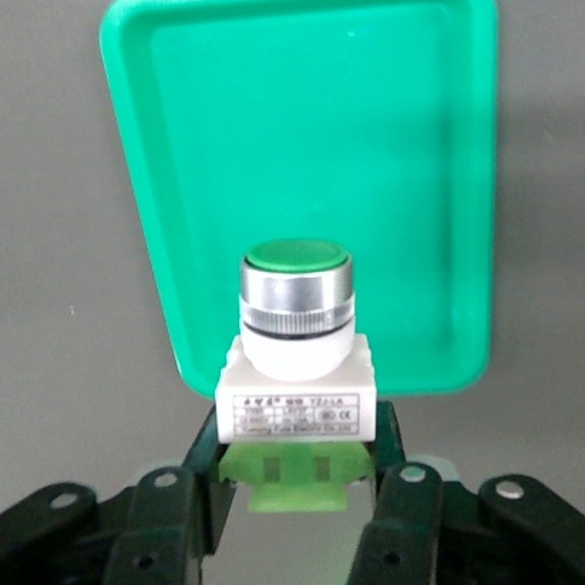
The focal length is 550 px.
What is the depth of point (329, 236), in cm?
44.6
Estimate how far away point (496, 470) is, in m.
0.540
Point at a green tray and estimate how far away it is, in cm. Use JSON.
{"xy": [303, 104], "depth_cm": 40.5}
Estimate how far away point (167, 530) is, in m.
0.095
